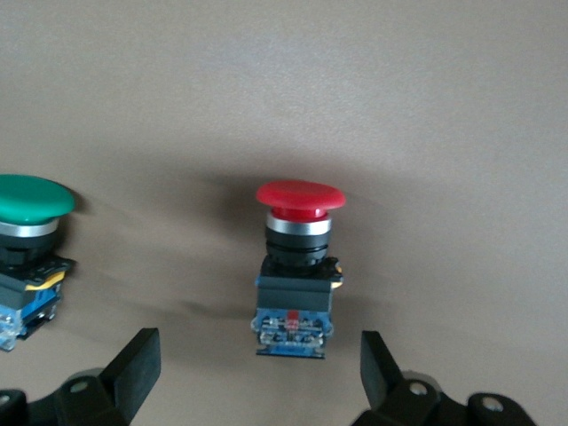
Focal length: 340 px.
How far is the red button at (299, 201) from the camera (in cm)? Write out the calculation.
Physical size ≈ 3.8 cm
Endpoints: (259, 201), (344, 201)
Apparent size = 344 - 259 = 85 px
Distance from the camera = focal length · physical size / apparent size = 340 · 3.8 / 85 = 15.2 cm
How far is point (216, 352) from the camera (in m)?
0.190
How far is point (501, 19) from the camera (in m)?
0.150
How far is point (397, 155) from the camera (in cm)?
16.5
